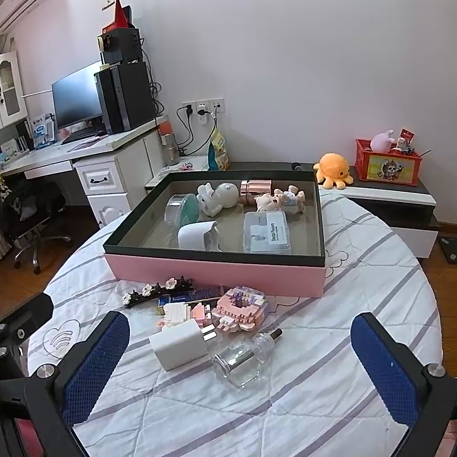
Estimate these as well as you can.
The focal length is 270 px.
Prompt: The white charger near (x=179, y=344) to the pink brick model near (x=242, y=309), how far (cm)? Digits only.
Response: 7.3

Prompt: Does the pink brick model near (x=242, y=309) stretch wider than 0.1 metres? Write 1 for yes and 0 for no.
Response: 0

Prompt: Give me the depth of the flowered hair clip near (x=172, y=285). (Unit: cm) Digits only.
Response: 29.9

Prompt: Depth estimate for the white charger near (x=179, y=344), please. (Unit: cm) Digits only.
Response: 22.3

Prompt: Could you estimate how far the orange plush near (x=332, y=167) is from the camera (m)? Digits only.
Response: 1.121

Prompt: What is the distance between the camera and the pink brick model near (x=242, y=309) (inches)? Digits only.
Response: 10.4

